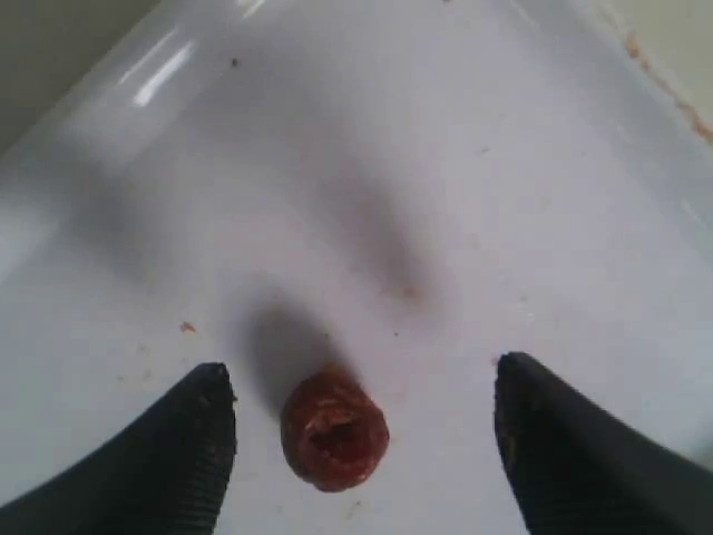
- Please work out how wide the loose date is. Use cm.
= 2.5
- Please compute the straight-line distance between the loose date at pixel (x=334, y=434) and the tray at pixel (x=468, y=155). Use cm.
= 7.6
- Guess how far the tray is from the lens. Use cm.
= 14.0
